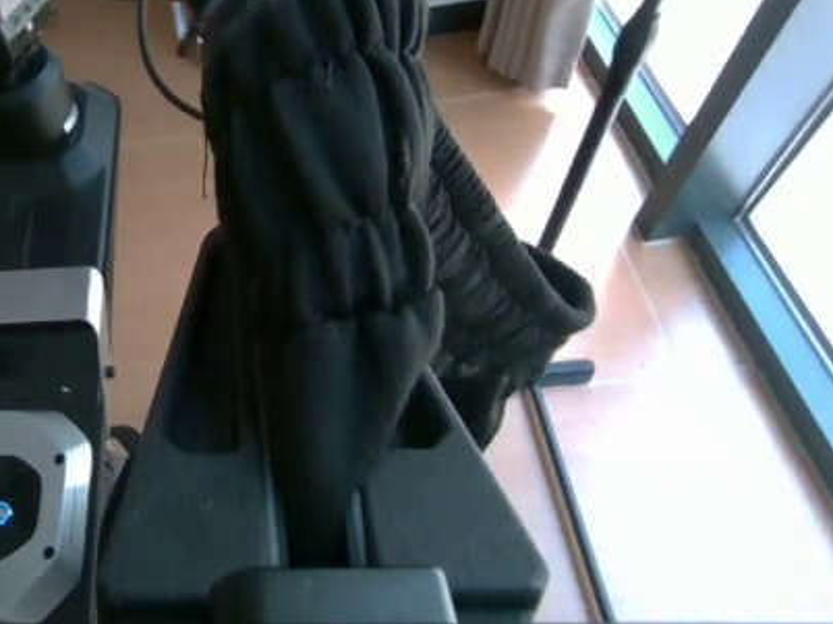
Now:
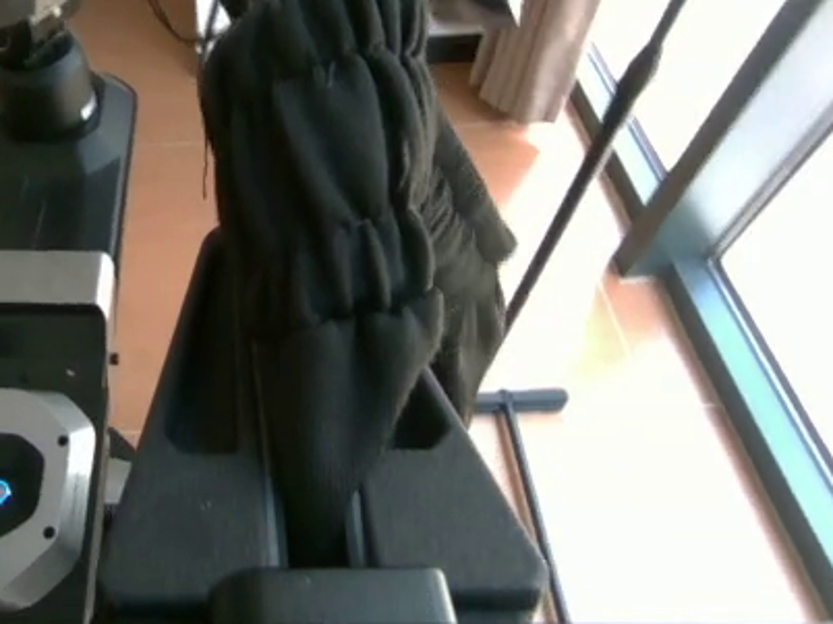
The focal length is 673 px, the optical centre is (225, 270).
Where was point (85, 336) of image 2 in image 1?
[79, 352]
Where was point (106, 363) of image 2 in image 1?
[101, 378]
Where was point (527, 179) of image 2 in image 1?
[544, 145]
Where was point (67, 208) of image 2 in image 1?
[54, 223]
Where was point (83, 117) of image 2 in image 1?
[66, 130]
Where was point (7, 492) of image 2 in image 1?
[8, 513]
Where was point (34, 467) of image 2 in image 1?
[32, 487]
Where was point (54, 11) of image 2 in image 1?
[27, 24]
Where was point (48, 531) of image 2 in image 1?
[48, 551]
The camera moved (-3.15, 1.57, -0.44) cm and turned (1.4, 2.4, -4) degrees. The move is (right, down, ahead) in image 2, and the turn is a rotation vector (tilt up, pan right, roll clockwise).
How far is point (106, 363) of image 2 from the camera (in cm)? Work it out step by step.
Match in image 1: (101, 378)
Lens distortion: small
Corrected for the turn = (101, 378) rotated by (-1.4, -2.4, 4) degrees = (63, 386)
Parallax in x = 63 - 106 = -43 px
Pixels from centre = 63 - 225 = -162 px
Depth = (focal length * move right - pixels from centre * move ahead) / parallax = (673 * (-3.15) - (-162) * (-0.44)) / (-43) = (-2119.95 - 71.28) / (-43) = -2191.23 / (-43) = 51.0 cm
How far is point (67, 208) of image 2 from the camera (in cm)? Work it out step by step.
Match in image 1: (54, 223)
Lens distortion: small
Corrected for the turn = (54, 223) rotated by (-1.4, -2.4, 4) degrees = (27, 226)
Parallax in x = 27 - 67 = -40 px
Pixels from centre = 27 - 225 = -198 px
Depth = (focal length * move right - pixels from centre * move ahead) / parallax = (673 * (-3.15) - (-198) * (-0.44)) / (-40) = (-2119.95 - 87.12) / (-40) = -2207.07 / (-40) = 55.2 cm
